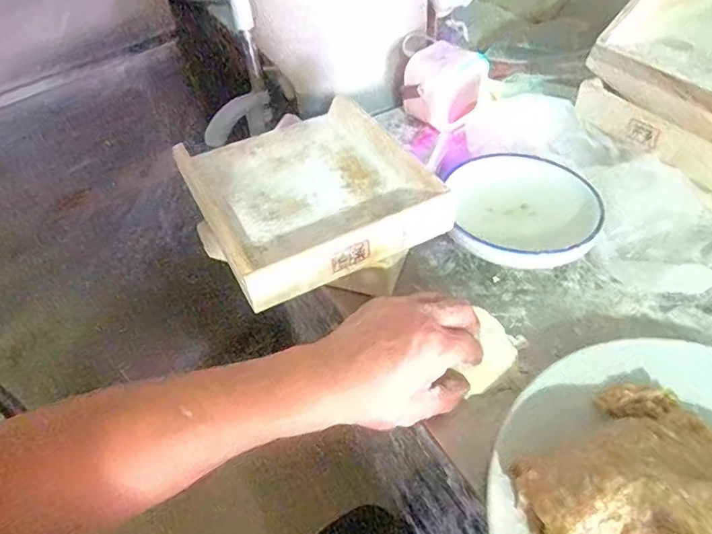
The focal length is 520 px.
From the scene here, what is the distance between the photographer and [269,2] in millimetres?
651

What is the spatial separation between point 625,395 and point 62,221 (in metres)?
0.82

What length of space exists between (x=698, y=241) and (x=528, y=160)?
0.19 m

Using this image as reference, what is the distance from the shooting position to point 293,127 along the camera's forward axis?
2.038 ft

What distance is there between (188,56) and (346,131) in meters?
0.39

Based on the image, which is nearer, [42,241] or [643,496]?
[643,496]

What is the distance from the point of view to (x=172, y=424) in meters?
0.33

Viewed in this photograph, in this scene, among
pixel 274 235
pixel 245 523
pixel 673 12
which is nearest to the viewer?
pixel 274 235

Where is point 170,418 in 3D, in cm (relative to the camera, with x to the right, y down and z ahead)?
(-11.8, 9.6, 33.1)

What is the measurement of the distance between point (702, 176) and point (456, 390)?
1.185ft

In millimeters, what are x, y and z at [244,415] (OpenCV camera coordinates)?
(-73, 98, 343)

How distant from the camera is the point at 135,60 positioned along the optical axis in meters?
0.78

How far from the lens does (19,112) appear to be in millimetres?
706

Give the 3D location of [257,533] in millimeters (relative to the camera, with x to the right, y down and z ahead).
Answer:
(-205, 554, 1082)

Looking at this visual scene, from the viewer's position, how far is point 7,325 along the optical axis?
839mm

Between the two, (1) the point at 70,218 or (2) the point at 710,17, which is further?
(1) the point at 70,218

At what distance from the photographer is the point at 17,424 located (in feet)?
1.06

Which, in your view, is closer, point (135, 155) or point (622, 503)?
point (622, 503)

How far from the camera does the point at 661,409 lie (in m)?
0.37

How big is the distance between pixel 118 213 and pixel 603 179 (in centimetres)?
74.2

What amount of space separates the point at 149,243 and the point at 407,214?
0.64 meters

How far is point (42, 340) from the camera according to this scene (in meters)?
0.88

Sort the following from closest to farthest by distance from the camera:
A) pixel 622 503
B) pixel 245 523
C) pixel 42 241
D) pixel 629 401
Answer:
1. pixel 622 503
2. pixel 629 401
3. pixel 42 241
4. pixel 245 523
